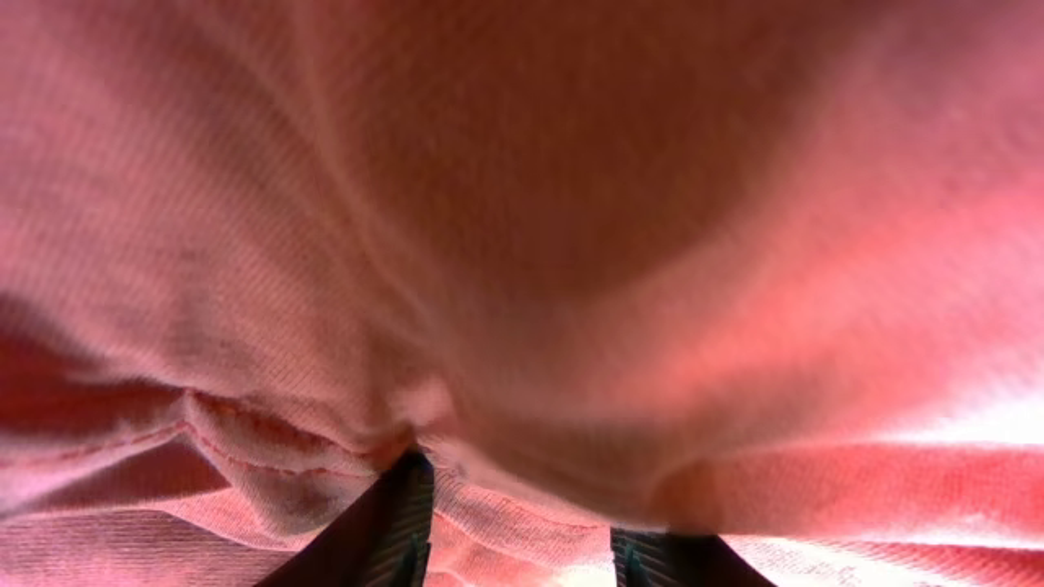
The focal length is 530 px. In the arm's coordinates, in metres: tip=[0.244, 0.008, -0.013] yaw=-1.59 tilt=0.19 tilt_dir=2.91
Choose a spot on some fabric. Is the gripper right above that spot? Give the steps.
Fabric: at (610, 247)
Going straight down, the gripper lands at: (519, 482)
Error right in the image ≈ 0.011 m
Error up in the image ≈ 0.049 m
Image right, in the arm's axes = (cos(yaw), sin(yaw)) = (cos(-1.59), sin(-1.59)) = (-0.019, -1.000)
Image up, in the arm's axes = (-sin(yaw), cos(yaw)) = (1.000, -0.019)
Move = error right × image right + error up × image up = 0.011 × (-0.019, -1.000) + 0.049 × (1.000, -0.019) = (0.049, -0.012) m
Target = tip + move = (0.244, 0.008) + (0.049, -0.012) = (0.293, -0.004) m
Distance to move = √(0.049² + (-0.012)²) = 0.050 m
Lined up (within 0.02 m)? 0.050 ≥ 0.02, so no
